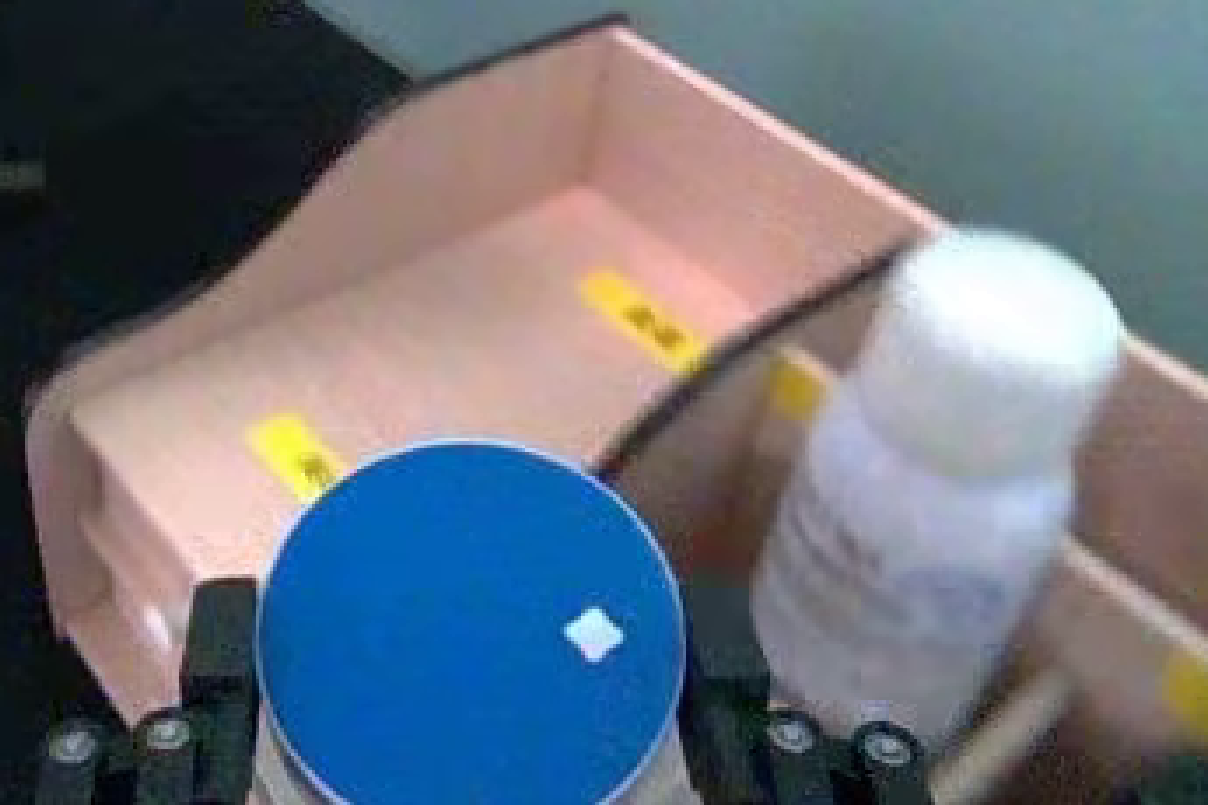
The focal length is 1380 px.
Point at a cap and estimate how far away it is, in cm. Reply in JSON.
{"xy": [992, 351], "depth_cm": 20.5}
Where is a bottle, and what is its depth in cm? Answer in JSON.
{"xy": [915, 537], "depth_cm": 22.2}
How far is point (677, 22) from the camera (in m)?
0.495
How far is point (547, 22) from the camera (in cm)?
55.0
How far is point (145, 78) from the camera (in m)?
0.609
